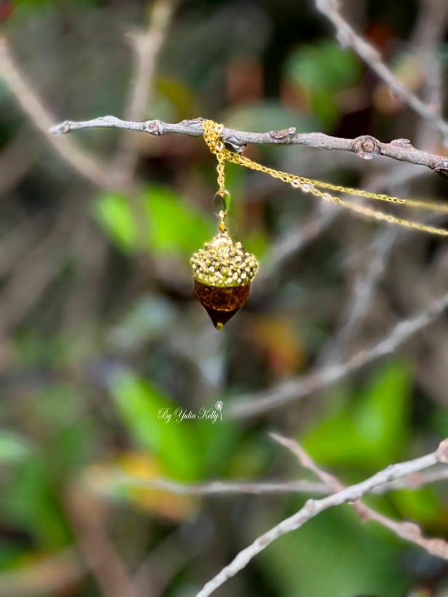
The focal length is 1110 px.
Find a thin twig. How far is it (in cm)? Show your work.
Location: (225, 487)
Endpoints: (116, 478), (326, 489)
Apparent size = √((326 - 116)² + (489 - 478)²) = 210 px
True size ≈ 5.5 cm
Distance from the camera = focal length × true size / apparent size = 1110 × 5.5 / 210 = 29.1 cm
